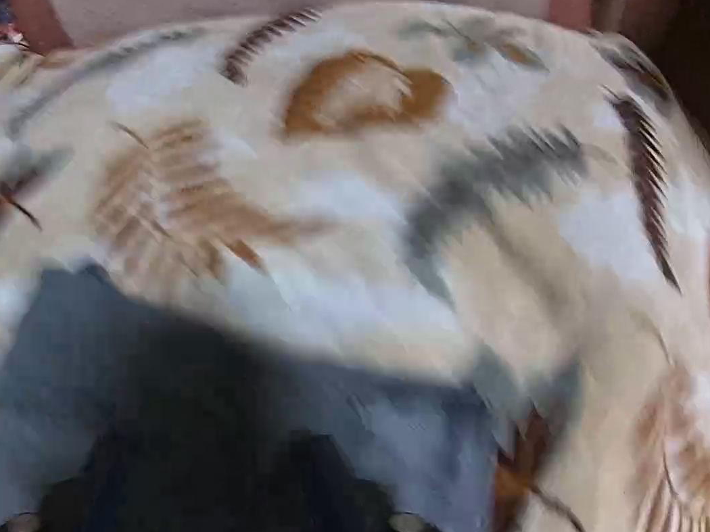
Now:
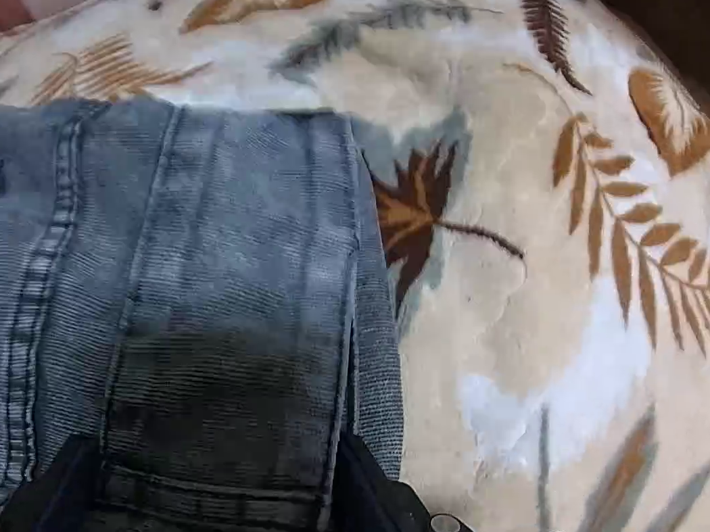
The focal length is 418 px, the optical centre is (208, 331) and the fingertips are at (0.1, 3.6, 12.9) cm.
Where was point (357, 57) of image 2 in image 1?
[487, 240]
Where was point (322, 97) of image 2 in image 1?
[457, 317]
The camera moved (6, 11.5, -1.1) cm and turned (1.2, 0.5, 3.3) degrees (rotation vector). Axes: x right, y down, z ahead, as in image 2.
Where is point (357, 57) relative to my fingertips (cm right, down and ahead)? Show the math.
Match in image 1: (487, 240)
Lens distortion: too large to triangulate
Depth ≈ 20.4 cm
Right of the camera ≈ 9.1 cm
Down from the camera ≈ -16.9 cm
From the fingertips = (right, down, depth) − fingertips = (9.1, -16.9, 20.4) − (0.1, 3.6, 12.9) = (9.0, -20.5, 7.5) cm
Between the fingers? no
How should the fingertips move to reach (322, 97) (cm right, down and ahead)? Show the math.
Match in image 1: (457, 317)
Lens distortion: too large to triangulate
Depth ≈ 19.5 cm
Right of the camera ≈ 6.1 cm
Down from the camera ≈ -12.7 cm
From the fingertips = (right, down, depth) − fingertips = (6.1, -12.7, 19.5) − (0.1, 3.6, 12.9) = (6.0, -16.3, 6.6) cm
Between the fingers? no
